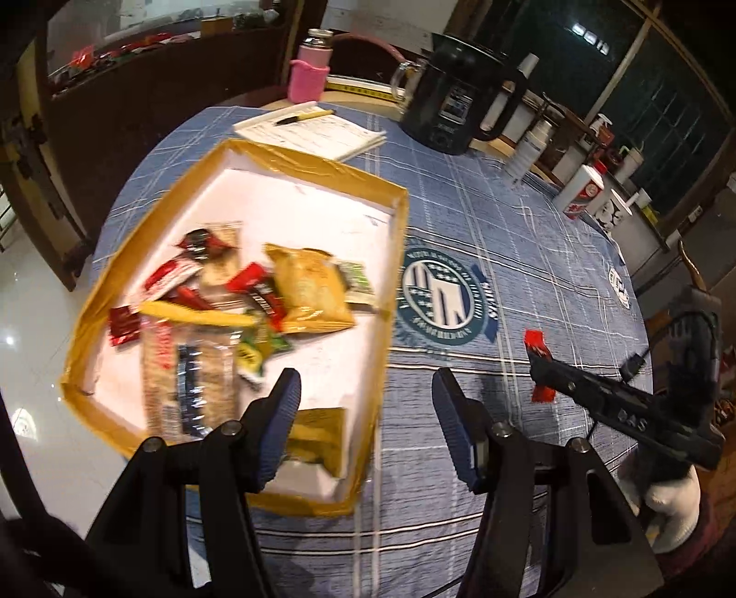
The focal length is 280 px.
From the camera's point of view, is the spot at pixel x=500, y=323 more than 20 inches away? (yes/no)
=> No
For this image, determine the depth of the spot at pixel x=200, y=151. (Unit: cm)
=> It's roughly 30.3 centimetres from the lens.
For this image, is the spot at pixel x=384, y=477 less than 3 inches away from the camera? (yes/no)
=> No
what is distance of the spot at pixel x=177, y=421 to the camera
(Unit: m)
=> It's 0.137 metres away.
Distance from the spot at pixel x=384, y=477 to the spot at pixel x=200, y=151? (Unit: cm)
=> 43.6 centimetres or so.
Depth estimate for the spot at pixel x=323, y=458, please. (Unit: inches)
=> 6.6 inches.
